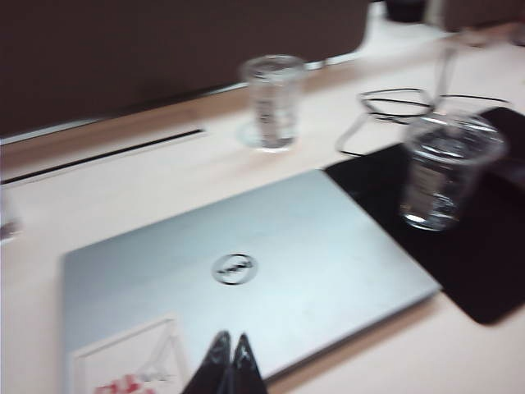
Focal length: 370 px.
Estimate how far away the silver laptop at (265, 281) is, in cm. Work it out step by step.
Physical size ≈ 32.8 cm
Edges: (65, 350), (390, 239)
Size in the image = √((390 − 65)² + (350 − 239)²) = 343 px
Depth = focal length × physical size ÷ size in the image = 370 × 32.8 ÷ 343 = 35.4 cm
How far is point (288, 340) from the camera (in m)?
0.318
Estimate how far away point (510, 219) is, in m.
0.430
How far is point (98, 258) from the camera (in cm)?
40.6
